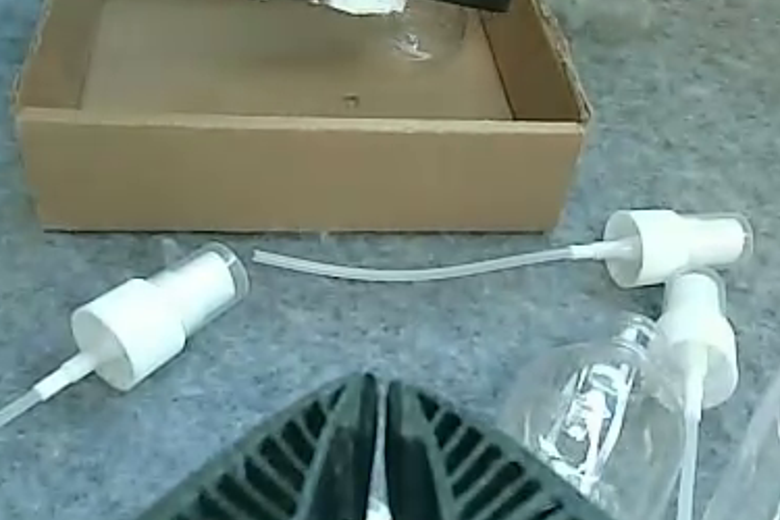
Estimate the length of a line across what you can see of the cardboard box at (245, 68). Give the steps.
Actual span ~ 15.6 cm
Opposite edges: (23, 68), (573, 68)
Apparent span = 573 - 23 = 550 px
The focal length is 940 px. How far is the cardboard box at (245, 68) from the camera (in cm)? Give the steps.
Depth = focal length * actual span / apparent span = 940 * 15.6 / 550 = 26.7 cm
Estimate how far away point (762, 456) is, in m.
0.241
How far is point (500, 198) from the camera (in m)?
0.276
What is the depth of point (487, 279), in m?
0.275
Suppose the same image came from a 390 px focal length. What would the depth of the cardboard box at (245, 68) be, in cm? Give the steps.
Depth = focal length * actual span / apparent span = 390 * 15.6 / 550 = 11.1 cm
